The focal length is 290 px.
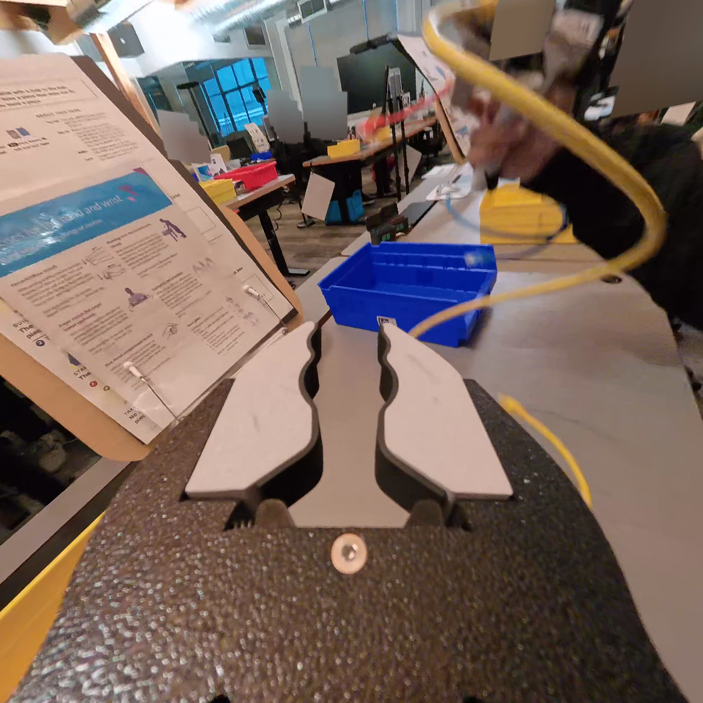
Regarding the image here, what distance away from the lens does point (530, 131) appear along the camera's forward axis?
0.926 ft

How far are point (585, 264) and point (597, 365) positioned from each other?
33.2 cm

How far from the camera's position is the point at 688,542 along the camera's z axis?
26.5cm

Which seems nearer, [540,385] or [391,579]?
[391,579]

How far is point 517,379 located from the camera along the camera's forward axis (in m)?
0.44

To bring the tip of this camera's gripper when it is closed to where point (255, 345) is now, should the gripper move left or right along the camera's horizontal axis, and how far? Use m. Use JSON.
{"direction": "left", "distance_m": 0.144}

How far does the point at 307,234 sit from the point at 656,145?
3.59 meters

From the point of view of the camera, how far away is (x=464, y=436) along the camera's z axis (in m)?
0.07

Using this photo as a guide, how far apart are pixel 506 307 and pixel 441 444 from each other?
1.930 ft

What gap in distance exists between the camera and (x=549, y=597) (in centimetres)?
4.4

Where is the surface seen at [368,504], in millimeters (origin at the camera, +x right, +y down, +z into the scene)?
(20, 180, 346)

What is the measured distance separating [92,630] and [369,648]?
41 mm

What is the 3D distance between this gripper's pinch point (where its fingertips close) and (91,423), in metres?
0.34

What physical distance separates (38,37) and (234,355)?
8230 millimetres

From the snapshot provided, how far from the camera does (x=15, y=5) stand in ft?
14.26

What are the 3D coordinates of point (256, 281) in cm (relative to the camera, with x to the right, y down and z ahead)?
(-15.3, -11.2, 47.4)

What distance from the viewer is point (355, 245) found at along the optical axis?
1.00 m

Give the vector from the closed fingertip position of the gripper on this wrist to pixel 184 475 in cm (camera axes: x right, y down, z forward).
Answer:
(-3.6, 3.8, -7.8)

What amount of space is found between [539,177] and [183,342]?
0.47 m

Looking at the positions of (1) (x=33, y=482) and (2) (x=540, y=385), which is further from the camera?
(1) (x=33, y=482)

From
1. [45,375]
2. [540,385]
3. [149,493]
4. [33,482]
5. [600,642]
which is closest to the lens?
[600,642]

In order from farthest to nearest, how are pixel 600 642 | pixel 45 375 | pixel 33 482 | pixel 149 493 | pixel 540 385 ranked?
pixel 33 482 > pixel 540 385 > pixel 45 375 > pixel 149 493 > pixel 600 642

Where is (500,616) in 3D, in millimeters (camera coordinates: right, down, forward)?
(21, 38, 42)

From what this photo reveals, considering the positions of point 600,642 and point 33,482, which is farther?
point 33,482

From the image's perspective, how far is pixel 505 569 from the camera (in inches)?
1.86

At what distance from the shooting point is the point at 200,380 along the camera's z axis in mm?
387

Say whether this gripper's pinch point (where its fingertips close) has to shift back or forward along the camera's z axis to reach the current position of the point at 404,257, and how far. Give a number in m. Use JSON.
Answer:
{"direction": "forward", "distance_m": 0.529}
